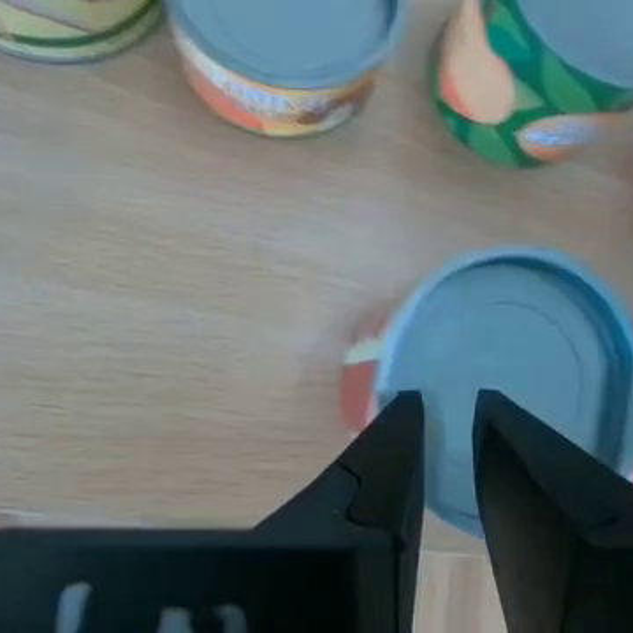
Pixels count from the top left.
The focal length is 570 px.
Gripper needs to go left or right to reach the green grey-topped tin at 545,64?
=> right
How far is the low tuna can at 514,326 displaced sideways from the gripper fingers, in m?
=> right by 0.016 metres
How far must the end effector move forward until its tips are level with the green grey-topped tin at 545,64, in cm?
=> roughly 5.7 centimetres
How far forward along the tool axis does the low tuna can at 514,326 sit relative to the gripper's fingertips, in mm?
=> roughly 18 millimetres
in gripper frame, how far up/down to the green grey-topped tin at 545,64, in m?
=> up by 0.066 metres
